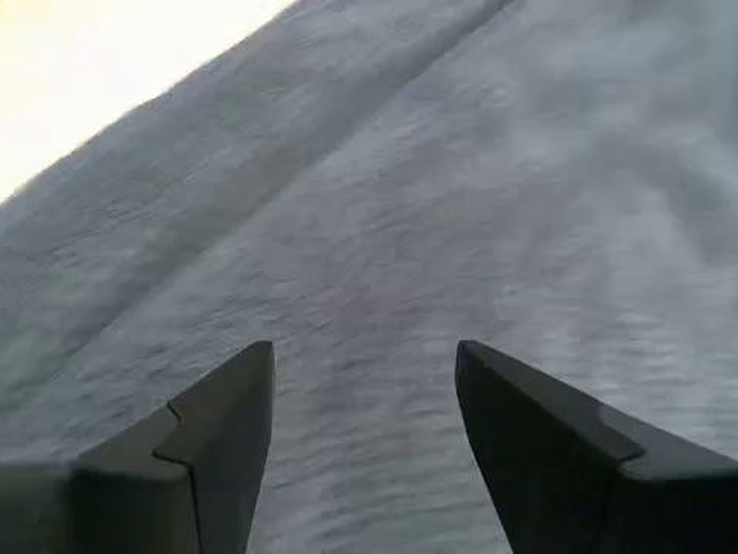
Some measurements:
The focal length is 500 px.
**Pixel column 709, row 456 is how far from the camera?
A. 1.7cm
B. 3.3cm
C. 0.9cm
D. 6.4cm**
D.

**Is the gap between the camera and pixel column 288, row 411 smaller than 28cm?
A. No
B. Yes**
B.

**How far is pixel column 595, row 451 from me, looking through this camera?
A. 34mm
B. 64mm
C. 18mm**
B.

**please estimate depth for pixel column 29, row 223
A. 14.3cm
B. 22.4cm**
A.

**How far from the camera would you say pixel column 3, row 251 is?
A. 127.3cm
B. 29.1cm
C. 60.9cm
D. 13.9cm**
D.

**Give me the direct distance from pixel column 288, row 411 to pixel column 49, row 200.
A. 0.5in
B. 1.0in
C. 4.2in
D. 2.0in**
C.

